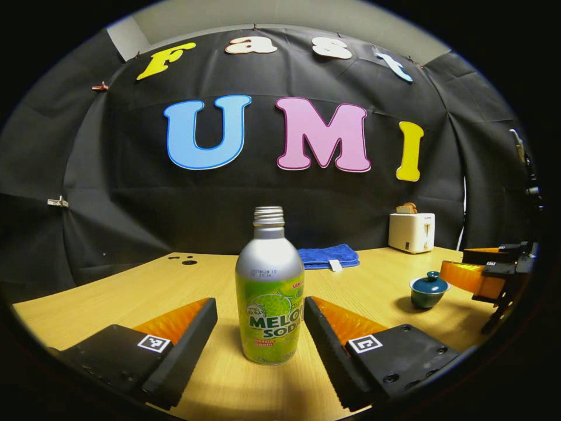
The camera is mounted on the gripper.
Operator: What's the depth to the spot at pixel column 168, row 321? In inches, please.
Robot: 3.3in
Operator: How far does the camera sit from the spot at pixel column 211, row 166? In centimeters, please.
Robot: 57.7cm
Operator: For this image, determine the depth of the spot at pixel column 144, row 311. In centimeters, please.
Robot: 21.4cm
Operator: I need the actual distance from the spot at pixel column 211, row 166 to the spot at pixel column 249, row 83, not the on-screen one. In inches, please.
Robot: 15.5in
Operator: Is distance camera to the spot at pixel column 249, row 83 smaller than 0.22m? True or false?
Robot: false
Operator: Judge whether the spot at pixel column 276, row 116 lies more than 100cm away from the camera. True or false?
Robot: false
